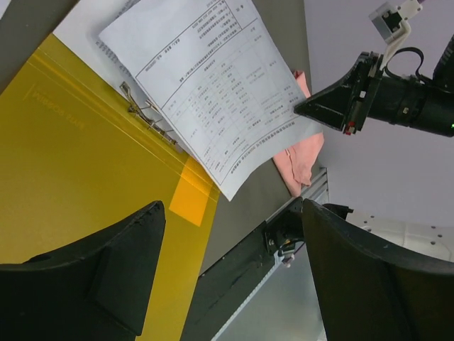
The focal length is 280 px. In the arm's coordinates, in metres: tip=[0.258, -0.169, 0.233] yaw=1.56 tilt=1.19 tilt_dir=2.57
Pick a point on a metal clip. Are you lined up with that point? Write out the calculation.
Metal clip: pixel (150, 121)
Where the gripper would land if lowered vertically: (71, 194)
Gap right in the picture ≈ 0.093 m
Gap up in the picture ≈ 0.090 m
Picture right, in the arm's axes = (cos(yaw), sin(yaw)) = (cos(1.56), sin(1.56)) = (0.011, 1.000)
Picture up, in the arm's axes = (-sin(yaw), cos(yaw)) = (-1.000, 0.011)
Move = gap right × picture right + gap up × picture up = 0.093 × (0.011, 1.000) + 0.090 × (-1.000, 0.011) = (-0.089, 0.094) m
Target = tip + move = (0.258, -0.169) + (-0.089, 0.094) = (0.169, -0.075) m
Distance to move = √((-0.089)² + 0.094²) = 0.129 m
Lined up (within 0.02 m)? 0.129 ≥ 0.02, so no
